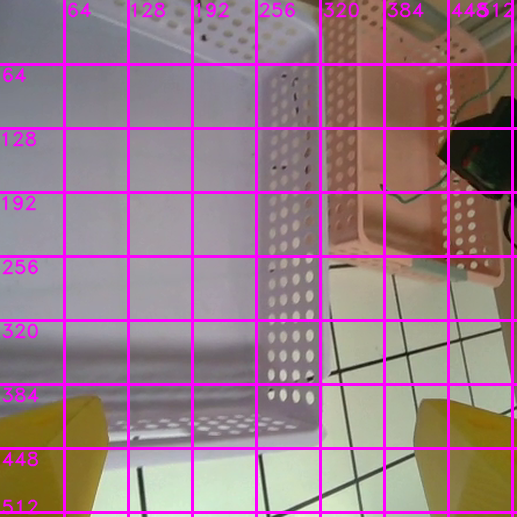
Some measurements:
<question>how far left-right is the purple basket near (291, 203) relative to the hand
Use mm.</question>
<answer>27 to the right</answer>
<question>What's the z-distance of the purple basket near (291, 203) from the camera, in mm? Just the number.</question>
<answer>381</answer>
